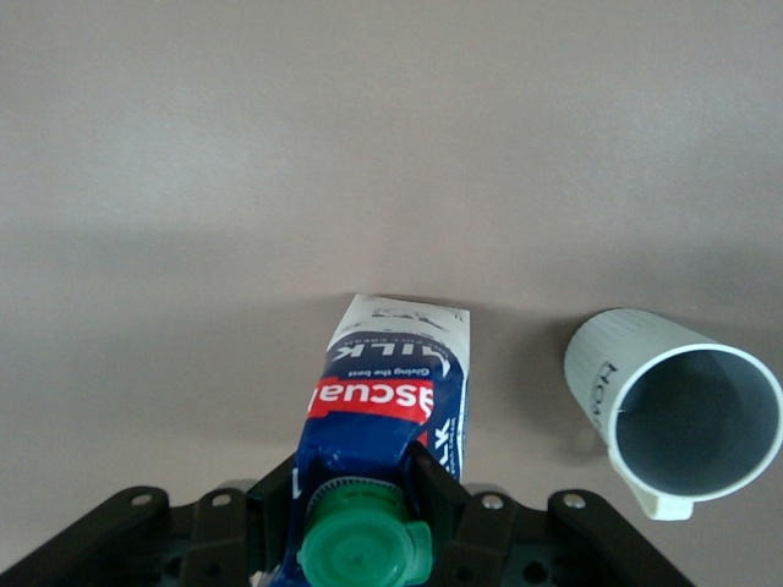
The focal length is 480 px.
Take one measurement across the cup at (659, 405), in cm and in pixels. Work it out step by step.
True span ≈ 7.8 cm
Edges: (603, 438), (750, 354)
Span in the image = √((750 - 603)² + (438 - 354)²) = 169 px
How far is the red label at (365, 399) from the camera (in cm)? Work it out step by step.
True span ≈ 3.7 cm
Edges: (312, 398), (432, 402)
Span in the image = √((432 - 312)² + (402 - 398)²) = 120 px
Depth = focal length × true span / span in the image = 480 × 3.7 / 120 = 14.8 cm
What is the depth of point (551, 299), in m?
0.320
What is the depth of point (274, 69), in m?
0.307
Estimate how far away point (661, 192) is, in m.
0.302
